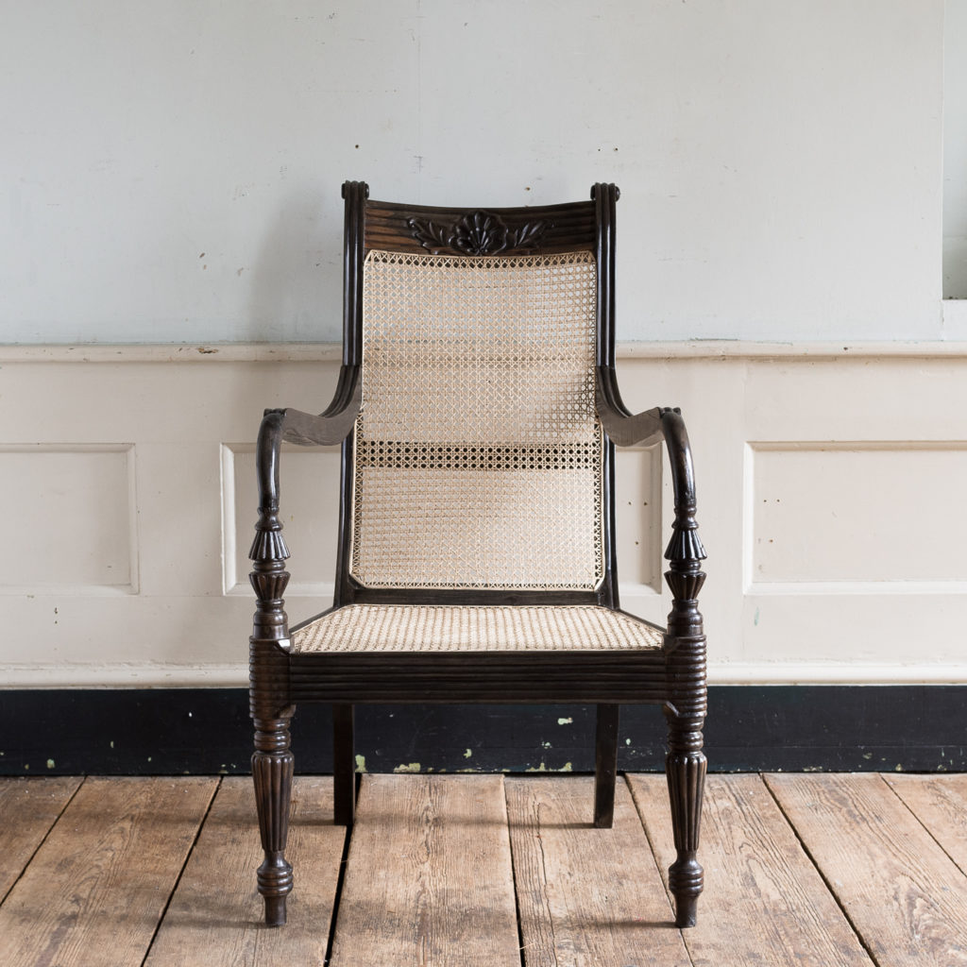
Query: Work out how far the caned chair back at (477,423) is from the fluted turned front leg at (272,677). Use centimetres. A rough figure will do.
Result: 63 centimetres
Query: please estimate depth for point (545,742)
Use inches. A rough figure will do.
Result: 98 inches
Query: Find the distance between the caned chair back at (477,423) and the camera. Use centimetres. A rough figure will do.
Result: 231 centimetres
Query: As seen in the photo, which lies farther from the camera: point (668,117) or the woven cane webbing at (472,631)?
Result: point (668,117)
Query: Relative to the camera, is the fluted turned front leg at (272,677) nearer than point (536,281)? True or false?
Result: true
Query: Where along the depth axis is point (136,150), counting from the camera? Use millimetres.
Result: 2426 millimetres
